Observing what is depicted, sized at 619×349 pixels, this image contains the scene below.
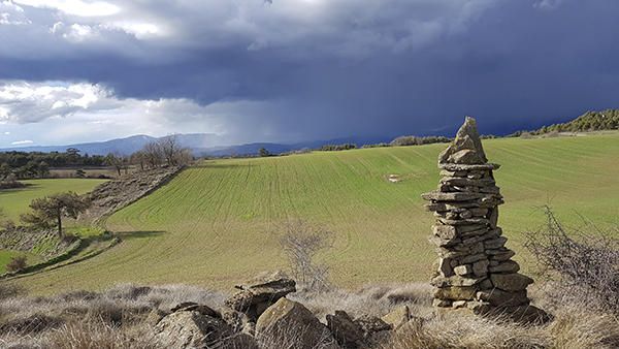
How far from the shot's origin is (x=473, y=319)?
6.38m

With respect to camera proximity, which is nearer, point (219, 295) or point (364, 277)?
point (219, 295)

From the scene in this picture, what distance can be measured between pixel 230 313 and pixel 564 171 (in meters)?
69.7

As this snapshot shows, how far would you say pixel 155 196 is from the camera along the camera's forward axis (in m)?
68.3

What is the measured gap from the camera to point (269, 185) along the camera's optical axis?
236 feet

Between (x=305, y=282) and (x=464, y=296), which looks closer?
(x=464, y=296)

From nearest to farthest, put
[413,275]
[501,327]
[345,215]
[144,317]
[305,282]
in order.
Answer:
[501,327], [144,317], [305,282], [413,275], [345,215]

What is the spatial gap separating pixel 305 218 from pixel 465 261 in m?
44.3

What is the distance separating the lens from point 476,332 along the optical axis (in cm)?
538

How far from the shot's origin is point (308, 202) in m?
60.2

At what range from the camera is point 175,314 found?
19.2 feet

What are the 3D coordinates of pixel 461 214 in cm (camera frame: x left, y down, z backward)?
(-257, 67, -830)

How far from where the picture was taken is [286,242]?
86.1ft

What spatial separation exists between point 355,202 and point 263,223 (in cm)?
1275

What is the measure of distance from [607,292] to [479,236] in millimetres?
1992

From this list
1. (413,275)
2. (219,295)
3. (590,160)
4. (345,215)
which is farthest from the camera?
(590,160)

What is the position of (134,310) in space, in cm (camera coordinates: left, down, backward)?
(385, 298, -1080)

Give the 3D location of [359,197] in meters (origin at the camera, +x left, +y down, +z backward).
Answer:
(-6.24, 2.90, -61.31)

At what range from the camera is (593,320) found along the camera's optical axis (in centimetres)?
588

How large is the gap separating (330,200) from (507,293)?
52.4 meters

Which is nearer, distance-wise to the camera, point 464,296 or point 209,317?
point 209,317

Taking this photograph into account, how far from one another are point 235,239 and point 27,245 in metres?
23.0

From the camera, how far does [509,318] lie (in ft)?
24.6
